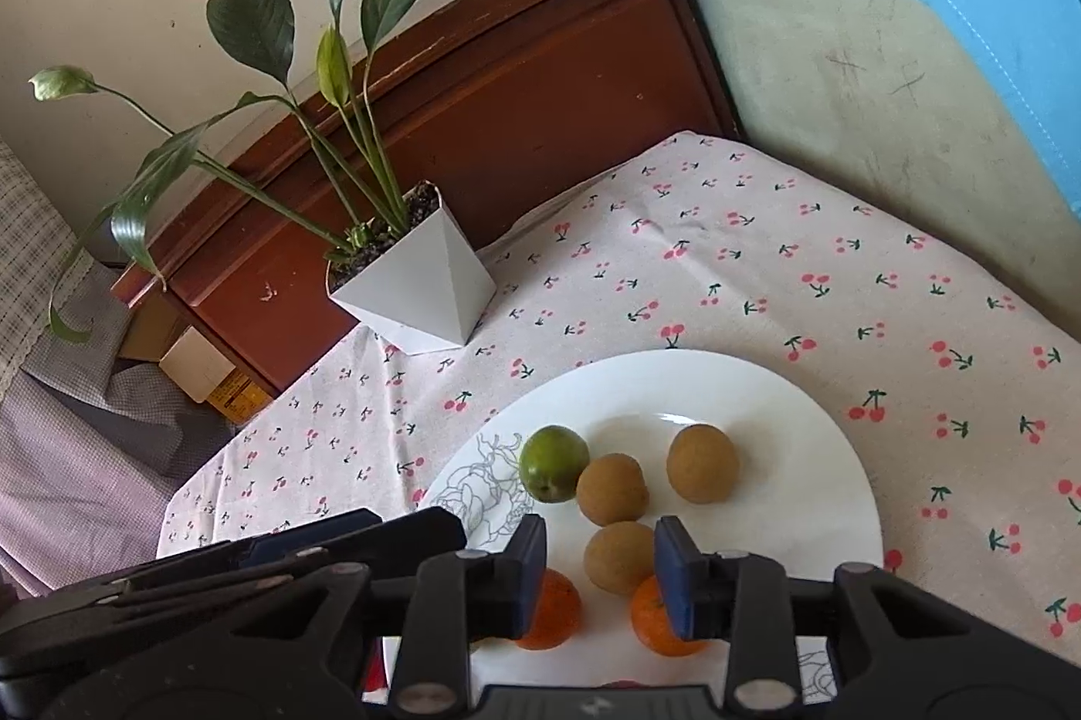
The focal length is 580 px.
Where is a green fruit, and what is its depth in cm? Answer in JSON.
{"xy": [557, 454], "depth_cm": 23.3}
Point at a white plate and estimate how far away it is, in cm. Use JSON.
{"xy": [801, 507], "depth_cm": 18.9}
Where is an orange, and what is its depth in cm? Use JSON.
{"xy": [557, 615], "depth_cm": 19.1}
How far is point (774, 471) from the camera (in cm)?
20.3
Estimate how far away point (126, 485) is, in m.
0.461
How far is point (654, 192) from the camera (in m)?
0.378
